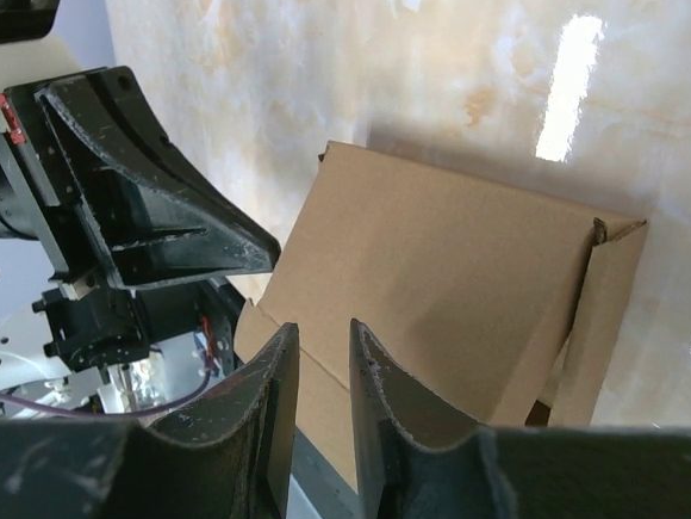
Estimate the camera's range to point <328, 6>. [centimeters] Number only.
22.6
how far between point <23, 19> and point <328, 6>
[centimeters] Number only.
13.5
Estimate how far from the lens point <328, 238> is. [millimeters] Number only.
194
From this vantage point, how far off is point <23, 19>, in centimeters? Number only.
19.8
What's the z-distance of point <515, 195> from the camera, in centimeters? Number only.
13.8
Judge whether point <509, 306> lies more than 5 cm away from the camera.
yes
